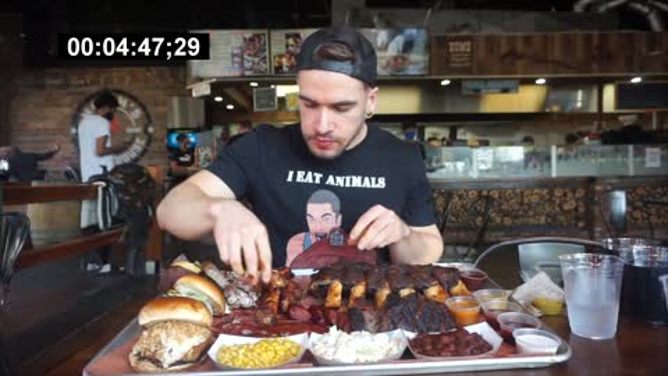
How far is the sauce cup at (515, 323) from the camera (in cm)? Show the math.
Opposite edges: (498, 323), (541, 323)
Real size ≈ 9.0 cm
Size in the image = 541 - 498 = 43 px
Focal length ≈ 540 px
Distance from the camera = focal length × real size / size in the image = 540 × 9.0 / 43 = 113.0 cm
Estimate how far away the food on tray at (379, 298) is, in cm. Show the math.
Opposite edges: (309, 289), (469, 293)
Real size ≈ 37.6 cm
Size in the image = √((469 - 309)² + (293 - 289)²) = 160 px
Distance from the camera = focal length × real size / size in the image = 540 × 37.6 / 160 = 126.9 cm
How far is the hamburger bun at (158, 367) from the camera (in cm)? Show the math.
Opposite edges: (128, 359), (193, 366)
Real size ≈ 11.7 cm
Size in the image = √((193 - 128)² + (366 - 359)²) = 65 px
Distance from the camera = focal length × real size / size in the image = 540 × 11.7 / 65 = 97.2 cm
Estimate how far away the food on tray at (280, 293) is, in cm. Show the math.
Opposite edges: (292, 272), (259, 322)
Real size ≈ 14.4 cm
Size in the image = √((292 - 259)² + (322 - 272)²) = 60 px
Distance from the camera = focal length × real size / size in the image = 540 × 14.4 / 60 = 129.6 cm
